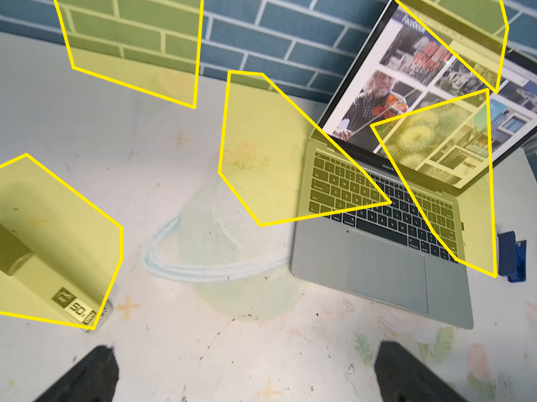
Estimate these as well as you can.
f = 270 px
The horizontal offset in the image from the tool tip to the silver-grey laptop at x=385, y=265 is 8.3 inches to the right.
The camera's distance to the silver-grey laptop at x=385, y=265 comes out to 16.3 inches.
